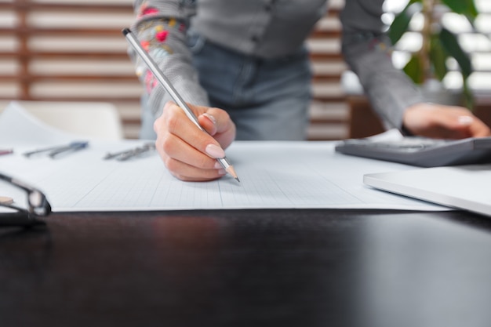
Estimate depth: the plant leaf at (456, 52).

about 1.80 m

